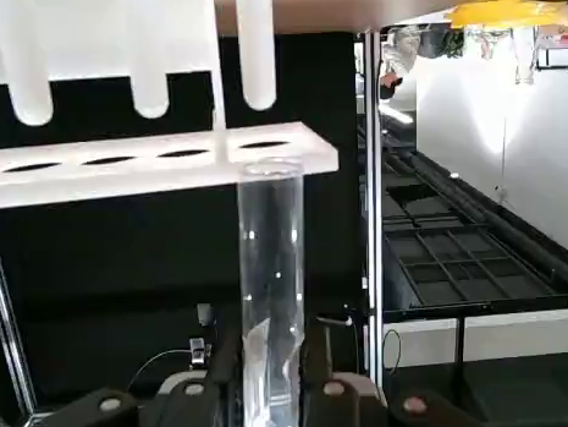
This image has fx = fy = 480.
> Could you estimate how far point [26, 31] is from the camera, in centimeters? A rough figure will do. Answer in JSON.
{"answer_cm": 14}
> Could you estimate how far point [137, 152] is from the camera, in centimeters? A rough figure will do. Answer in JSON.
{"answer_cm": 18}
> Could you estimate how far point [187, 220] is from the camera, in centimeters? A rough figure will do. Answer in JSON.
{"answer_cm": 143}
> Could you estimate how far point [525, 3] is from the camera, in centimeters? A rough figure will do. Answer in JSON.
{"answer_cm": 65}
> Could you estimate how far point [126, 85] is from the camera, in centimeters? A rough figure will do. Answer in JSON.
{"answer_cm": 131}
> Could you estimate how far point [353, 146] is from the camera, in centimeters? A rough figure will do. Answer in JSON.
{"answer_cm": 138}
